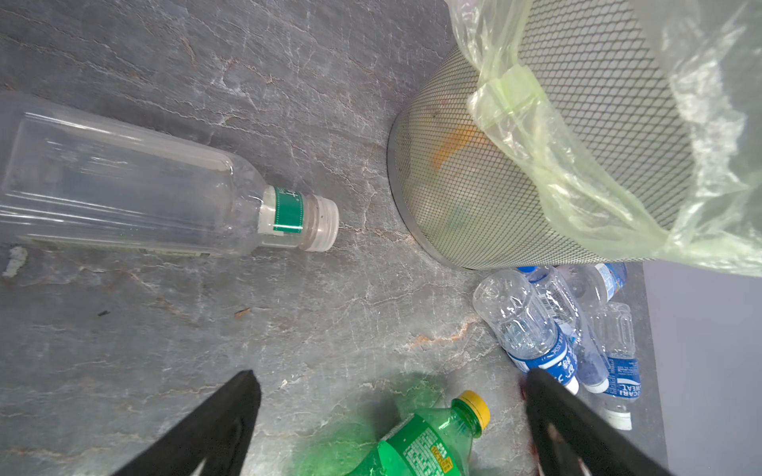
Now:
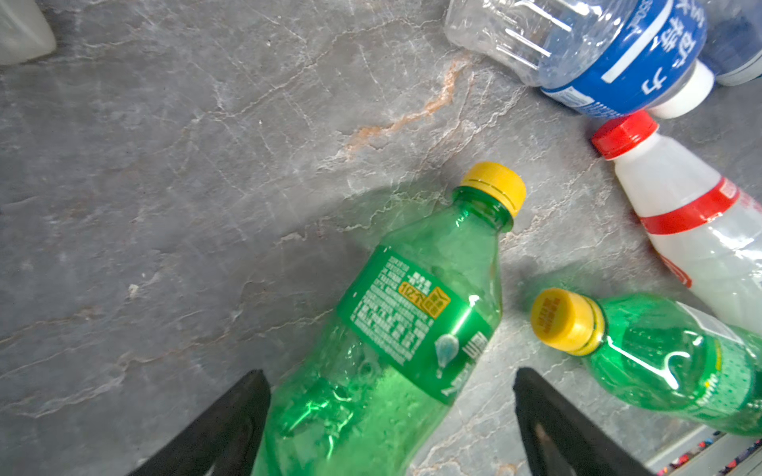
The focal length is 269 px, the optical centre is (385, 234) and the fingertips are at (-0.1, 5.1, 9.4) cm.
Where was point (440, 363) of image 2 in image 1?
out of view
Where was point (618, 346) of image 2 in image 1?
out of view
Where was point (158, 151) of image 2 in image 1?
[331, 308]
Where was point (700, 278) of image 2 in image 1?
out of view
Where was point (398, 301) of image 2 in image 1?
[430, 455]
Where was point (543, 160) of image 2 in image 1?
[495, 391]
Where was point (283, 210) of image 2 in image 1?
[370, 366]
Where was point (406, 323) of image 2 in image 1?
[432, 469]
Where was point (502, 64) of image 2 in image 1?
[490, 328]
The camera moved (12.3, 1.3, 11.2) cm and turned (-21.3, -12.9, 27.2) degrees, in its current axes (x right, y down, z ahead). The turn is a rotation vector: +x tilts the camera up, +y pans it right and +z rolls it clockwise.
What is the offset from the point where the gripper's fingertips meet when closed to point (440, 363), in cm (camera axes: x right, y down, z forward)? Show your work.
Same point in image 1: out of view, so can't triangulate
Depth by eye ~ 9.2 cm
Right of the camera ~ 1.9 cm
Down from the camera ~ 4.1 cm
From the fingertips = (right, down, depth) - fingertips = (1.9, 4.1, 9.2) - (-0.1, 5.1, 9.4) = (2.0, -1.0, -0.2) cm
Would closing now pinch that exact spot? yes
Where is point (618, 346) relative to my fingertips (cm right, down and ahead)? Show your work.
Same point in image 1: out of view, so can't triangulate
Depth by eye ~ 13.8 cm
Right of the camera ~ 11.9 cm
Down from the camera ~ 5.4 cm
From the fingertips = (right, down, depth) - fingertips = (11.9, 5.4, 13.8) - (-0.1, 5.1, 9.4) = (12.0, 0.3, 4.4) cm
Would closing now pinch that exact spot? no
